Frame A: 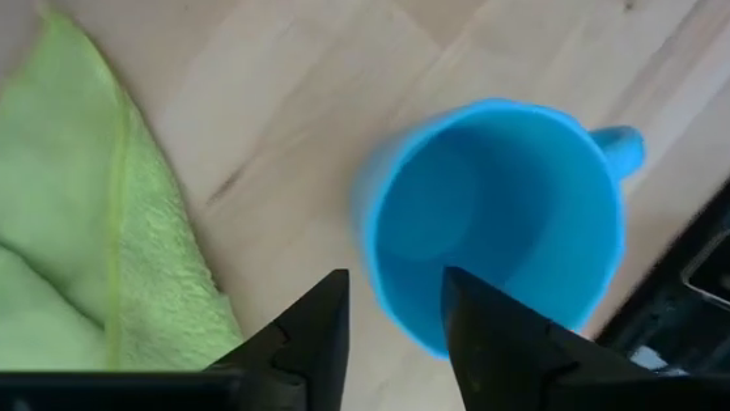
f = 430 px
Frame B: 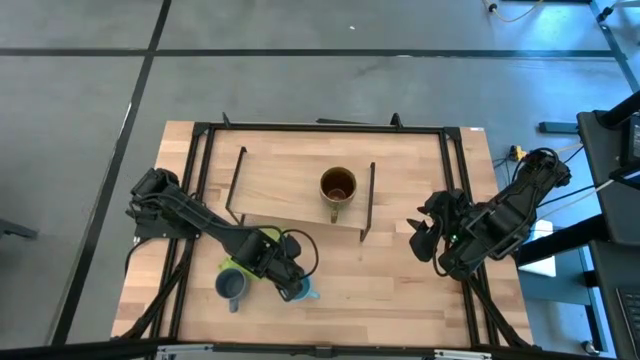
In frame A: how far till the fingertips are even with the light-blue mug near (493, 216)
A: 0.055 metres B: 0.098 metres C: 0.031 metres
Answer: B
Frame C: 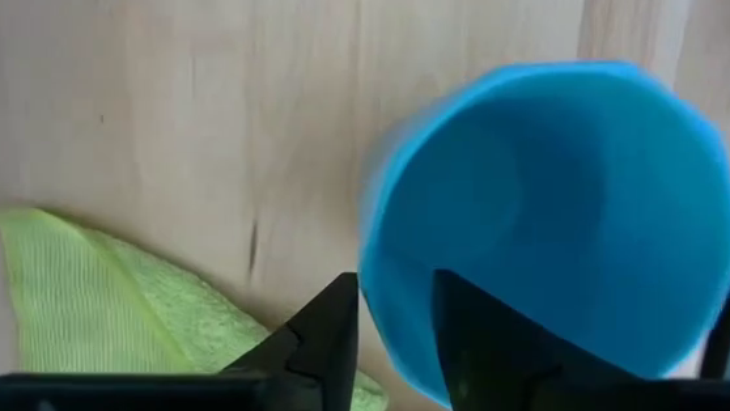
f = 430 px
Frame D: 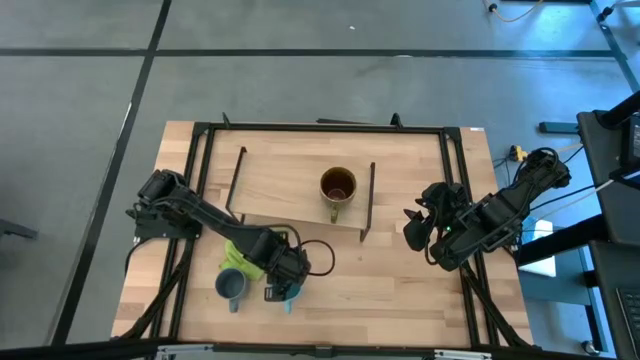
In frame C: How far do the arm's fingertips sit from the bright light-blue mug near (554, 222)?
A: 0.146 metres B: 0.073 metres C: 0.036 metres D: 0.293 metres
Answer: B
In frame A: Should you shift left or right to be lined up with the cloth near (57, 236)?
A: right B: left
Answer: B
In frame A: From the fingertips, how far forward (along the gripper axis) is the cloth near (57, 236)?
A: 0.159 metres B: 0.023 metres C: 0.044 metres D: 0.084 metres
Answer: D
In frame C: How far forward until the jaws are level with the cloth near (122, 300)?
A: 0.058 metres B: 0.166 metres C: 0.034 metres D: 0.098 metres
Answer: A
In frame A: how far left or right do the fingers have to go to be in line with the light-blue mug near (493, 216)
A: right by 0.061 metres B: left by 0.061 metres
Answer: A
